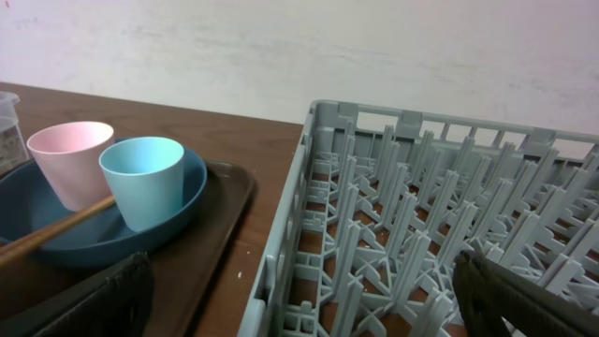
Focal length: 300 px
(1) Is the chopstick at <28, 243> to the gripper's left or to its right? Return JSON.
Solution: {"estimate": "left"}
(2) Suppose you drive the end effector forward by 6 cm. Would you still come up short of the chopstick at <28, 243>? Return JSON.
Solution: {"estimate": true}
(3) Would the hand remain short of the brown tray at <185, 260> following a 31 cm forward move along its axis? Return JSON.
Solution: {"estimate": false}
